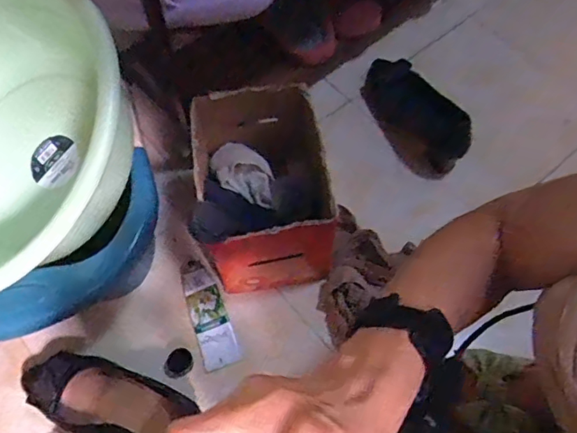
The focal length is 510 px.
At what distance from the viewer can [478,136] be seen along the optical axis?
0.759 metres

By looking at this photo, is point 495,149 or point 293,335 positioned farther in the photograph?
point 495,149

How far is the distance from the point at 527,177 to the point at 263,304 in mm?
449

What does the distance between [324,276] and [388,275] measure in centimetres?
8.6

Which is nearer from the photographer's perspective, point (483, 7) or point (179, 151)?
point (179, 151)

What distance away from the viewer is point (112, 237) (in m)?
0.590

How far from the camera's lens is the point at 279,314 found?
26.66 inches

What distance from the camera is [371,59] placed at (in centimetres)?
89.0

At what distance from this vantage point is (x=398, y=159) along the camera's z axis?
31.11 inches

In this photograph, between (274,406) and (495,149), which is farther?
(495,149)

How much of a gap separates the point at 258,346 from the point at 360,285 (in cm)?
15.3

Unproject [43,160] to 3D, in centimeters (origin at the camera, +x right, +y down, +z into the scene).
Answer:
(-30.5, -7.0, 63.7)

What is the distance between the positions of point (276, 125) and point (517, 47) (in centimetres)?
49.0

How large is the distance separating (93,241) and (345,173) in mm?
381

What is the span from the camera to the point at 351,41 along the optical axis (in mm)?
866

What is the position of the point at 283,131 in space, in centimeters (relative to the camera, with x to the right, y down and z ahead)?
(-0.6, -11.5, 69.1)

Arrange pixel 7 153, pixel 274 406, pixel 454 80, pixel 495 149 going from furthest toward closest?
1. pixel 454 80
2. pixel 495 149
3. pixel 7 153
4. pixel 274 406

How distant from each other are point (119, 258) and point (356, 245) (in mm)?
303

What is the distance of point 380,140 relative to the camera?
2.622 ft

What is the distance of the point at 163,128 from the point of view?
0.778 metres

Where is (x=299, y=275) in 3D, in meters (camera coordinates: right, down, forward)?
(0.015, 0.079, 0.686)

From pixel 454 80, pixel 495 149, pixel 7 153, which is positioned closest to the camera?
pixel 7 153

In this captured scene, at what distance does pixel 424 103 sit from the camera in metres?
0.779
